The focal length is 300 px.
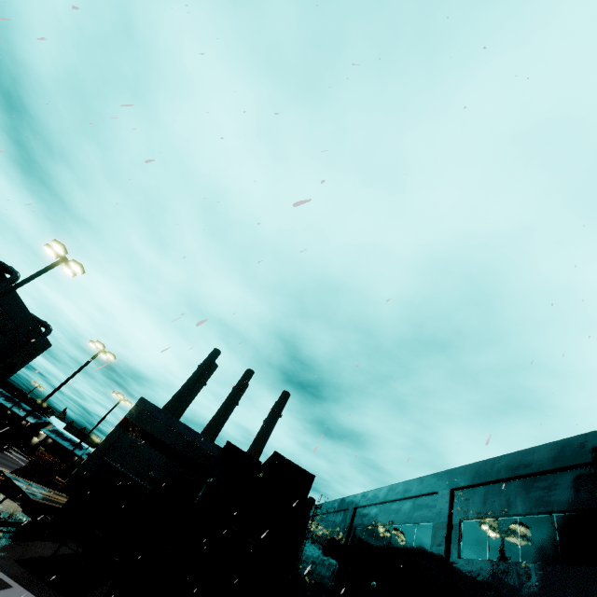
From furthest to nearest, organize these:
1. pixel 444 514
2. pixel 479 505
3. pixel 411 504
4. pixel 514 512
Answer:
pixel 411 504
pixel 444 514
pixel 479 505
pixel 514 512

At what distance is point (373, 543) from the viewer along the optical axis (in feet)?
61.6

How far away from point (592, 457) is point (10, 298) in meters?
60.3

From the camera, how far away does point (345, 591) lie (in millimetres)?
18516

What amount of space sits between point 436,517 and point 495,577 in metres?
4.00

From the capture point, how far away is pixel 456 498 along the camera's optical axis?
14.3 meters

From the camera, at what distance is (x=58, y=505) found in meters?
15.8

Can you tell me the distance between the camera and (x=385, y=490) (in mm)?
20125

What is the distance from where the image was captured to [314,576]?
76.3 ft

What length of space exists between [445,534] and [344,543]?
10.9 m

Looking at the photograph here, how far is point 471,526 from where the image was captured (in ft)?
42.3

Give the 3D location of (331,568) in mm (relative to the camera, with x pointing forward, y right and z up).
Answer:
(21578, 2394, -19521)

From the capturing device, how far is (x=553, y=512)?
1016 cm

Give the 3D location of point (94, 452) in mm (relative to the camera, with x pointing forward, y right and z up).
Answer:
(29062, -19844, -15031)

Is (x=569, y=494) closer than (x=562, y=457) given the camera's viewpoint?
Yes

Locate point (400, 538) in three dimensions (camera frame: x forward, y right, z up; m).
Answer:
(16.67, 5.70, -13.42)

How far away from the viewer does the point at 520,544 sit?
10.6 meters

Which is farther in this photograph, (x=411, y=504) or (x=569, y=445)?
(x=411, y=504)

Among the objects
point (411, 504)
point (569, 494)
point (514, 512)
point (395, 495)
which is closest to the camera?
point (569, 494)

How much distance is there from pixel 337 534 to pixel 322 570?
101 inches

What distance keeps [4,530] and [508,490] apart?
21.9 m

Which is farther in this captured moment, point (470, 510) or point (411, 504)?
point (411, 504)

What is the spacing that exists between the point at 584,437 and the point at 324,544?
22.7 meters
